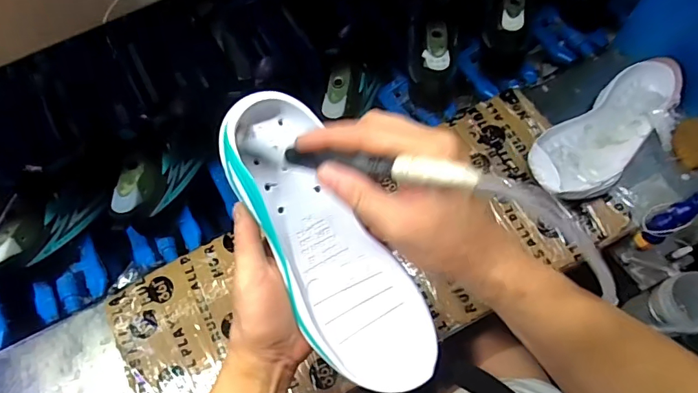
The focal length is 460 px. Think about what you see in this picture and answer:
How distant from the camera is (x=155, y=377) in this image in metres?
0.49

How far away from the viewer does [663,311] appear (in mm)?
610

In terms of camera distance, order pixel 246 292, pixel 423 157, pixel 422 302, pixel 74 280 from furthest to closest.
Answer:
pixel 74 280 → pixel 422 302 → pixel 246 292 → pixel 423 157

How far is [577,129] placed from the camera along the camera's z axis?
0.62m

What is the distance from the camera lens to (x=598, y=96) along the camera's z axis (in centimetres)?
66.0

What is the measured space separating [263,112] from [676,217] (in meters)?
0.47

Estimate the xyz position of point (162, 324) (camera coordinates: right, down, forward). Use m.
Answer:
(-0.220, 0.151, 0.519)

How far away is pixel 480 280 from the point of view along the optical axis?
28.2 cm

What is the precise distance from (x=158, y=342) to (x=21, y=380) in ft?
0.54

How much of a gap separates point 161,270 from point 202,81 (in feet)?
1.49

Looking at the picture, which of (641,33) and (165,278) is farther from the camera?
(641,33)

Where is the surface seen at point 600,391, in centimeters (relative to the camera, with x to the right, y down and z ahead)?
(15.7, 12.3, 29.0)

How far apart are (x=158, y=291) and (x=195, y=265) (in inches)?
2.08

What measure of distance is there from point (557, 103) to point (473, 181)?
0.51 metres

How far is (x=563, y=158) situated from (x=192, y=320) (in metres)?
0.49

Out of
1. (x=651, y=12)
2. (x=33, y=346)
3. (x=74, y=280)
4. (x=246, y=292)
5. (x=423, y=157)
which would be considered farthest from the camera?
(x=651, y=12)

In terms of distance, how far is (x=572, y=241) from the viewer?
0.58 meters

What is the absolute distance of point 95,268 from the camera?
0.60m

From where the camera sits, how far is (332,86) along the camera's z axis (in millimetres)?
609

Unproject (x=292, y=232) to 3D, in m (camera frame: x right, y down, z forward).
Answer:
(-0.045, 0.028, 0.351)

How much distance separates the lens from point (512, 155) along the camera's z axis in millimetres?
620

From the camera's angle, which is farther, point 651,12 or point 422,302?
point 651,12
